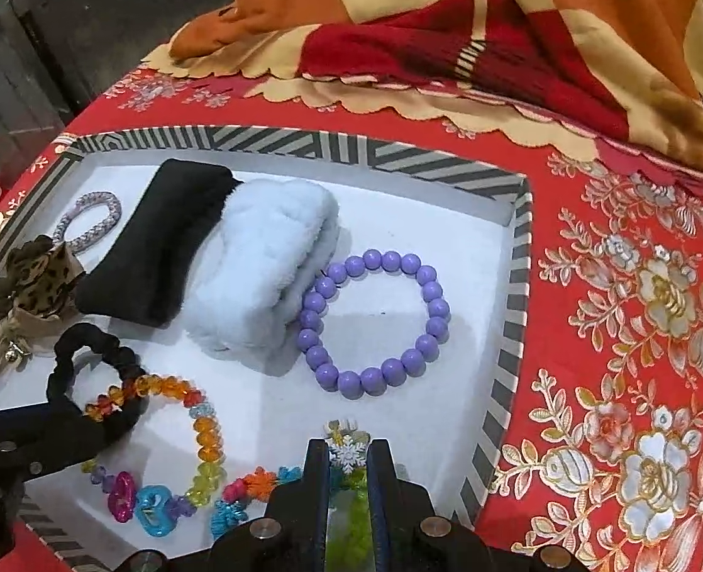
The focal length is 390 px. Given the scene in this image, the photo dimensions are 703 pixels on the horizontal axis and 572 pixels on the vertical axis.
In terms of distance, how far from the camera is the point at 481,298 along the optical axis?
17.4cm

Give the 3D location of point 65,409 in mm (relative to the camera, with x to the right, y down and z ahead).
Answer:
(-116, 45, 119)

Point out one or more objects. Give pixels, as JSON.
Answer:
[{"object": "colourful flower bracelet", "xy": [355, 528]}, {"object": "folded blanket", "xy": [462, 14]}, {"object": "purple bead bracelet", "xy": [375, 320]}]

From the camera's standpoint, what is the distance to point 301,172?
22.1 cm

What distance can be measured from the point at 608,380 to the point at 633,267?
3.06 inches

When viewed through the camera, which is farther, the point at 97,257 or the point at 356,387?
the point at 97,257

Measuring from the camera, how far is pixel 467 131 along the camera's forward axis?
0.25 meters

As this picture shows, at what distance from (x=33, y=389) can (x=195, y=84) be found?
31.7cm

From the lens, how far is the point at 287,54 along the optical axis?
0.30m

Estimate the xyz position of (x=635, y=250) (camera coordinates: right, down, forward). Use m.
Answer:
(0.171, -0.030, 0.189)

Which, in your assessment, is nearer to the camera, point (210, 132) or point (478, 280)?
point (478, 280)

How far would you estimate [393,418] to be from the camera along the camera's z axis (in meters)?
0.15

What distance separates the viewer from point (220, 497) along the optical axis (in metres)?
0.13

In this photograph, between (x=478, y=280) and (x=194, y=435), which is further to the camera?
(x=478, y=280)

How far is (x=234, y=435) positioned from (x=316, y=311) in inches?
2.56

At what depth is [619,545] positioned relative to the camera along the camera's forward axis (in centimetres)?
10.8

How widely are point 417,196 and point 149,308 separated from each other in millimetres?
146

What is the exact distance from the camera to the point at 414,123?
0.26 m
